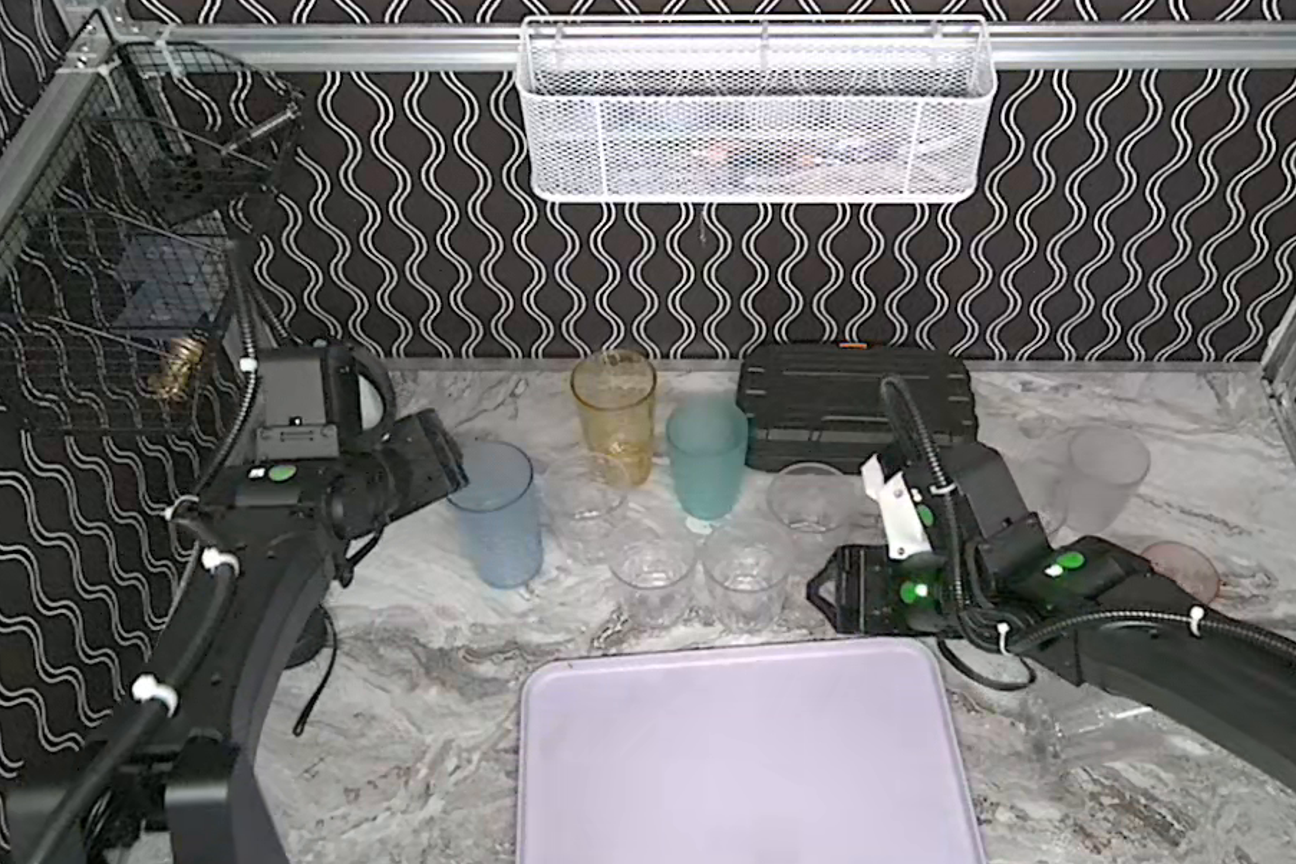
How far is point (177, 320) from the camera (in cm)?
86.1
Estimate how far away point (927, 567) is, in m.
0.749
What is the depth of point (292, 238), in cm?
114.2
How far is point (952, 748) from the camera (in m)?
0.929
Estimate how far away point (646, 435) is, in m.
1.065
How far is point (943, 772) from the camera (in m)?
0.919
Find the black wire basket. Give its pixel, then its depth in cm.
(99, 271), 95.2 cm
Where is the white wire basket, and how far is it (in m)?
(721, 111), 0.615 m
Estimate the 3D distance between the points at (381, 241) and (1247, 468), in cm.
95.9
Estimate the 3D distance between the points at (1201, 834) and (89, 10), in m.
1.158
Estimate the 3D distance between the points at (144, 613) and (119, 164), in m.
0.425
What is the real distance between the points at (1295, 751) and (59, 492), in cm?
92.1
